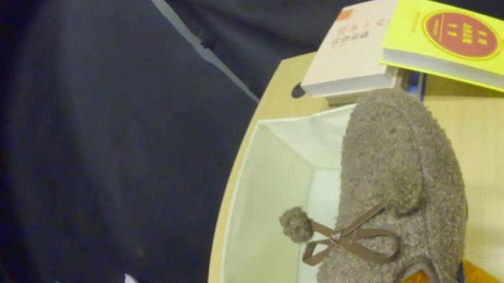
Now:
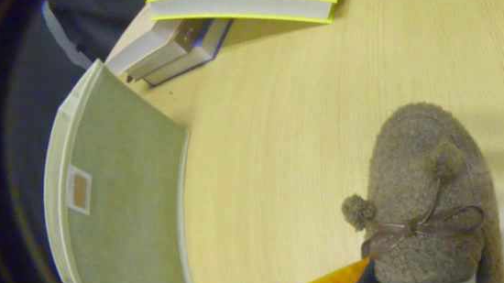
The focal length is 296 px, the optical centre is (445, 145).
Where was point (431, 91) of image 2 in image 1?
out of view
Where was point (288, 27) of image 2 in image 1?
[493, 95]
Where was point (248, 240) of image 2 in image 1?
[486, 253]
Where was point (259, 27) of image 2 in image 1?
[466, 89]
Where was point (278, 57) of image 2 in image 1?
[490, 119]
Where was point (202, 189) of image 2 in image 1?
hidden
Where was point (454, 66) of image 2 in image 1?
out of view
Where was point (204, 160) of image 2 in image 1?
hidden
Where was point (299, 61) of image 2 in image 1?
out of view
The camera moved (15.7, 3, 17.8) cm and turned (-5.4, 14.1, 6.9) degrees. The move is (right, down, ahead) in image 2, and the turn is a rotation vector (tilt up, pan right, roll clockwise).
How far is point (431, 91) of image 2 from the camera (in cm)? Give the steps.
In image 1: out of view, so can't triangulate
Estimated depth ~ 27.1 cm
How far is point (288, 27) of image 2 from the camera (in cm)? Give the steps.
In image 1: (493, 95)
Lens distortion: too large to triangulate
Estimated depth ~ 34.2 cm
